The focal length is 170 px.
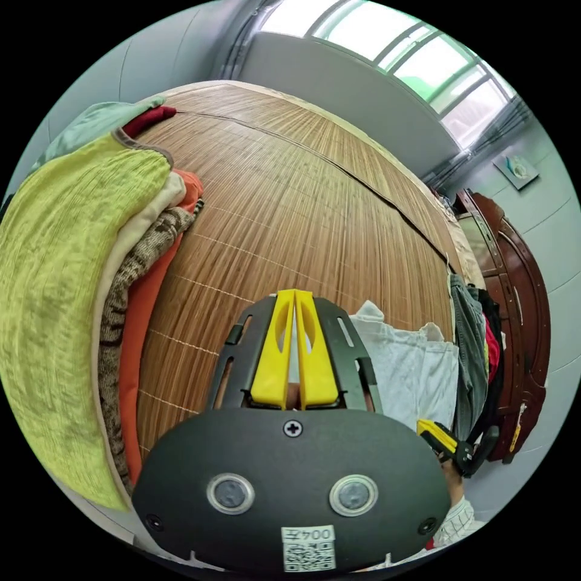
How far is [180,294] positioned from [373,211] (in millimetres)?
599

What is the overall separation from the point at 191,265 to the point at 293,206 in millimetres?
256

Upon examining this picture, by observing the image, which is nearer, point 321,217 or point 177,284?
point 177,284

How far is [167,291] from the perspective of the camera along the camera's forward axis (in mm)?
214

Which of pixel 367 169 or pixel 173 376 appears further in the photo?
pixel 367 169

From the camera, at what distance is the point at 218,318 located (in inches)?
9.22

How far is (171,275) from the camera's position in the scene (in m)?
0.222

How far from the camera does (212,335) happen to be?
223 mm

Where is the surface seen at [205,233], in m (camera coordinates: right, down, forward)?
(-0.149, -0.109, 0.262)

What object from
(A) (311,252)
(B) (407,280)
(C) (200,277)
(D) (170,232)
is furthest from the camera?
(B) (407,280)

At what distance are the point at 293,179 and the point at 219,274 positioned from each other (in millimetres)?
329

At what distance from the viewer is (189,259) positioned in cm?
24.0

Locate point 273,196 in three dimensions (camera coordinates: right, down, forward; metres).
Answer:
(-0.041, -0.225, 0.346)

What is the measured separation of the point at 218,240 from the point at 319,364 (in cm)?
26.9

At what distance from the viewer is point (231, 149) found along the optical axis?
0.349 metres

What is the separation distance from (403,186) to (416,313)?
0.906 meters

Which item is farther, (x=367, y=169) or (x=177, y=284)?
(x=367, y=169)

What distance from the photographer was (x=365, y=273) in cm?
38.8

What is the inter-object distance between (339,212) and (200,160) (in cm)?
38.8

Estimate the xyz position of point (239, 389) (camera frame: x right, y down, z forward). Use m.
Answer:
(-0.022, 0.038, 0.062)

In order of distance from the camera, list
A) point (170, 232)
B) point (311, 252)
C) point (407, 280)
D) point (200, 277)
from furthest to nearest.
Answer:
point (407, 280) > point (311, 252) > point (200, 277) > point (170, 232)

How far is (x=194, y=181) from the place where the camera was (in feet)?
0.756

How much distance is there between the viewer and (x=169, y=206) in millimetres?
176
